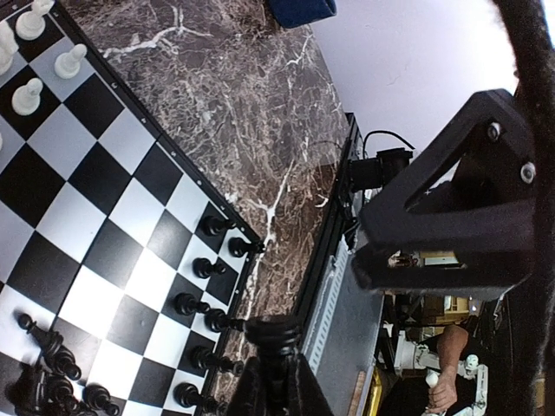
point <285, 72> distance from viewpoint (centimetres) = 41
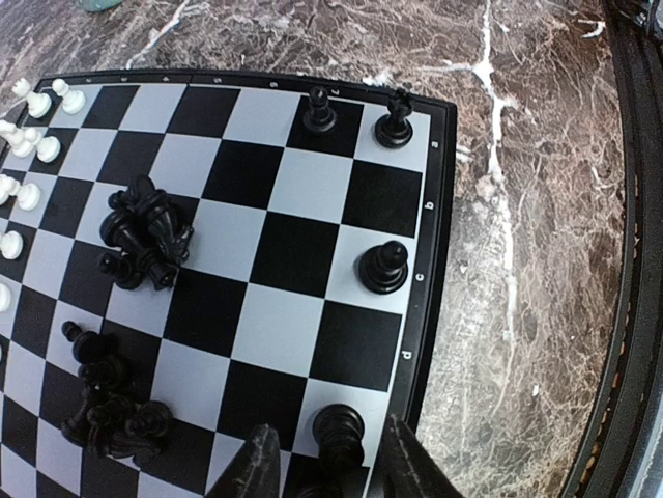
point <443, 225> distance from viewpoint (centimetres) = 15
